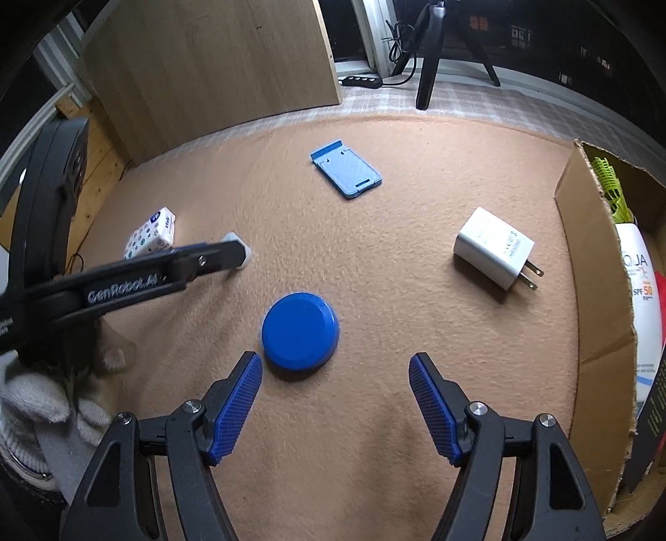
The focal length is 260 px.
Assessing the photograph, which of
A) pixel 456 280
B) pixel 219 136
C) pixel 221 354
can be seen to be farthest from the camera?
pixel 219 136

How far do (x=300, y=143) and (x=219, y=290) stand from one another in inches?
7.27

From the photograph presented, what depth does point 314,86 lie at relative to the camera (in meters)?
0.265

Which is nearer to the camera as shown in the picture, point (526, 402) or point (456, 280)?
point (526, 402)

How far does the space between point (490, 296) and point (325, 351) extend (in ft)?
0.354

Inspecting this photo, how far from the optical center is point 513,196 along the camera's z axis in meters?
0.162

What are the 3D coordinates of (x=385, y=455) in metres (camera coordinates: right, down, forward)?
(0.028, 0.093, 0.119)

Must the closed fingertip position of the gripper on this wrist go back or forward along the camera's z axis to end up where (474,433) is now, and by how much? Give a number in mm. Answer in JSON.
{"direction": "back", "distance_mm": 66}

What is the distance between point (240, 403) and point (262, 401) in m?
0.068

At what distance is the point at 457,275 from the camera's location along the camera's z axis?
151 millimetres

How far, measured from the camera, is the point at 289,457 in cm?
13.0

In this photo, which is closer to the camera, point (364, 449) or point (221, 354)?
point (364, 449)

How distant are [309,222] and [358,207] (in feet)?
0.134

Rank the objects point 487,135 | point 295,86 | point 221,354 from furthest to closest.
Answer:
point 295,86 → point 487,135 → point 221,354

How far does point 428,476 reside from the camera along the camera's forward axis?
0.350ft

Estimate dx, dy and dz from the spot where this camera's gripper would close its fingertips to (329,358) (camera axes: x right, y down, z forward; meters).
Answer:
(-0.004, 0.006, 0.022)

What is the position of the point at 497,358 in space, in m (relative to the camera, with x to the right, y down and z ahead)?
(0.096, 0.041, 0.124)

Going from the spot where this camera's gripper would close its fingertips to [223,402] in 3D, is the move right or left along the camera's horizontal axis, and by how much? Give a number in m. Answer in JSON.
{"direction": "left", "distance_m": 0.041}

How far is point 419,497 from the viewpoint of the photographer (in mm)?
102

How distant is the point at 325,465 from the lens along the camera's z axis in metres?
0.124

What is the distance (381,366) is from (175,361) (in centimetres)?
16.7

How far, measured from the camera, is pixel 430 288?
0.502 feet

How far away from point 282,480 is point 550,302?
20.7 cm

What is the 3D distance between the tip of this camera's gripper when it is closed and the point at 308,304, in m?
0.039

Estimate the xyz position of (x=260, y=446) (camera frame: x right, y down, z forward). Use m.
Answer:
(-0.047, 0.102, 0.137)

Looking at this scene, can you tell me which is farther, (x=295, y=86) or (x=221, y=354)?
(x=295, y=86)

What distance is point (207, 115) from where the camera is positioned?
326mm
